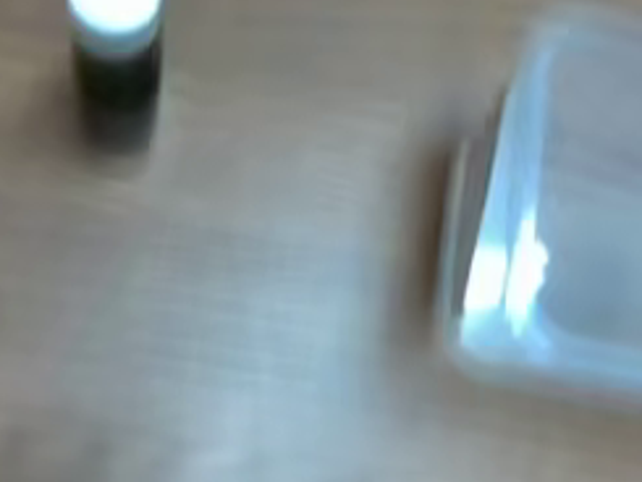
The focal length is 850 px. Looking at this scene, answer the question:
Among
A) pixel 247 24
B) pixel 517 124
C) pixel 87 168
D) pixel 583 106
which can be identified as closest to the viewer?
pixel 517 124

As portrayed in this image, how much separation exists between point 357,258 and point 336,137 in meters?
0.056

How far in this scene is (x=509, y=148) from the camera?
0.333 meters

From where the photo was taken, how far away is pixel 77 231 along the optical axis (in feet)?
1.158

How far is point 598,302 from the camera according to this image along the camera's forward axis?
1.296 feet

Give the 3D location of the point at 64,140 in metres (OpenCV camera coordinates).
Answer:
(-0.109, -0.043, 0.360)

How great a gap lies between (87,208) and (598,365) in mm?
236

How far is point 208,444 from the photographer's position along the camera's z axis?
0.345 meters

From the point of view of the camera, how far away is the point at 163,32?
0.381 m

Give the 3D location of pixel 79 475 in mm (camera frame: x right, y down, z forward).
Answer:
(-93, 90, 333)

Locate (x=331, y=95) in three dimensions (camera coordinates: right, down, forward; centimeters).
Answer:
(0.5, -6.7, 39.1)

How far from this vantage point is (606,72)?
425 millimetres

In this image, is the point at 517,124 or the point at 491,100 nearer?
the point at 517,124

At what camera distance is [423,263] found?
15.03 inches

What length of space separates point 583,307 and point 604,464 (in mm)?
69

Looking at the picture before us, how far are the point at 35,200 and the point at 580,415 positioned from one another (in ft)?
0.830

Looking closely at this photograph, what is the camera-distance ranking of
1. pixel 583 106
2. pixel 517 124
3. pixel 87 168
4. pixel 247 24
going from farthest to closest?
pixel 583 106
pixel 247 24
pixel 87 168
pixel 517 124

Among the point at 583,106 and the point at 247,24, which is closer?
the point at 247,24

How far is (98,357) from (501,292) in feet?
0.530

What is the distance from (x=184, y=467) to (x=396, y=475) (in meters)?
0.087

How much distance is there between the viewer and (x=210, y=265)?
0.361m

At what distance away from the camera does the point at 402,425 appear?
36.3 cm

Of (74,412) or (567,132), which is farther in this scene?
(567,132)
